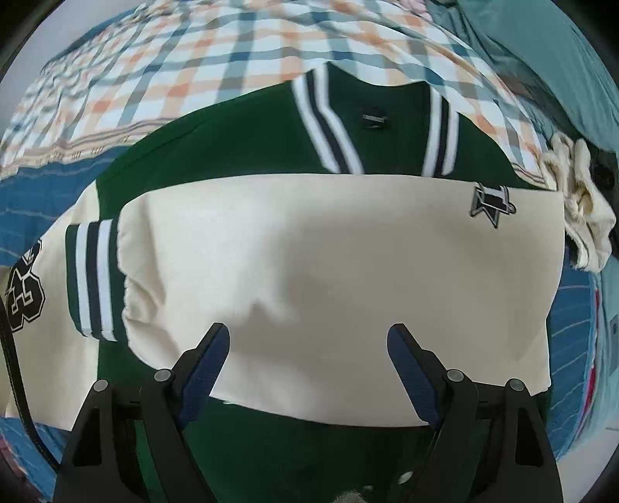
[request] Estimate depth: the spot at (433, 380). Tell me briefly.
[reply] From the lens, the spot at (433, 380) is about 0.066 meters away.
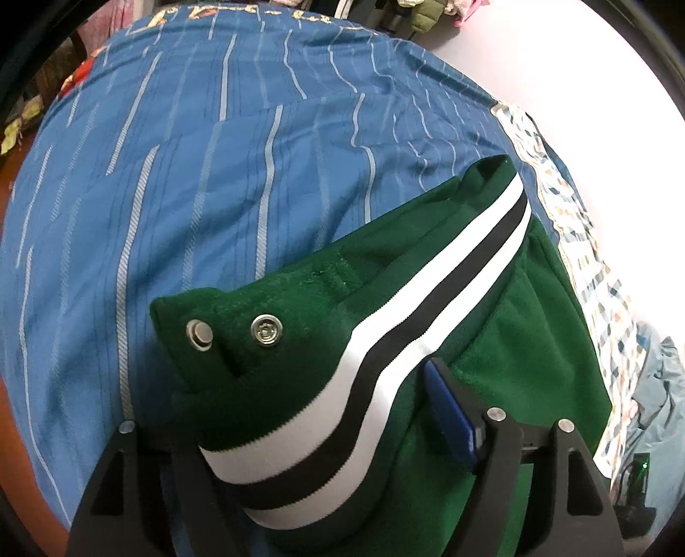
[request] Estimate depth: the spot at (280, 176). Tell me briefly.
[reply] From the lens, the spot at (280, 176) is about 0.130 meters away.
